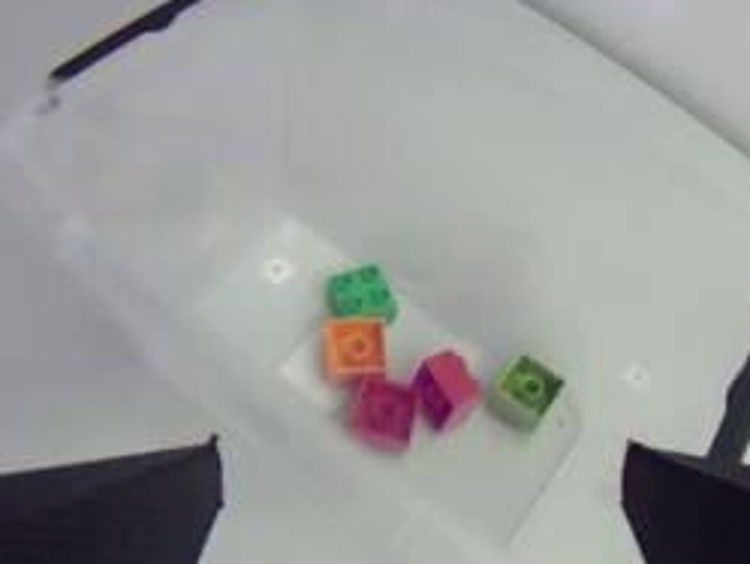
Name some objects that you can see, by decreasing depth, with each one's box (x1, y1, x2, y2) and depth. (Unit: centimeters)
- green toy block: [325, 265, 398, 323]; 38.8 cm
- green toy block: [488, 356, 566, 431]; 37.2 cm
- red toy block: [325, 317, 386, 383]; 36.8 cm
- red toy block: [349, 377, 419, 449]; 35.1 cm
- red toy block: [413, 350, 482, 431]; 35.1 cm

